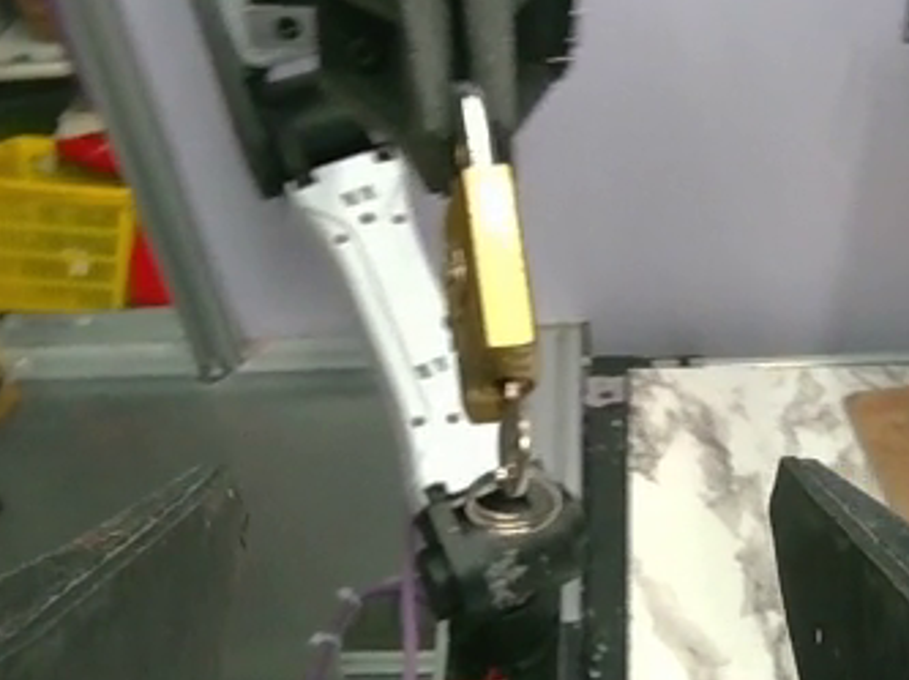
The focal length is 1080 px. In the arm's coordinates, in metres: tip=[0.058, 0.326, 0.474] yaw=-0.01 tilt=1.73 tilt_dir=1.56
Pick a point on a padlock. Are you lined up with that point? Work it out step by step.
Padlock: at (487, 290)
Going straight down, the gripper lands: below the picture
Gap right in the picture ≈ -0.003 m
Gap up in the picture ≈ 0.026 m
Picture right, in the arm's axes = (cos(yaw), sin(yaw)) = (cos(-0.01), sin(-0.01)) = (1.000, -0.010)
Picture up, in the arm's axes = (-sin(yaw), cos(yaw)) = (0.010, 1.000)
Move = gap right * picture right + gap up * picture up = -0.003 * (1.000, -0.010) + 0.026 * (0.010, 1.000) = (-0.003, 0.026) m
Goal = tip + move = (0.058, 0.326) + (-0.003, 0.026) = (0.055, 0.352) m
Length of the move = sqrt((-0.003)^2 + 0.026^2) = 0.026 m
Lined up (within 0.02 m)? 0.026 >= 0.02, so no
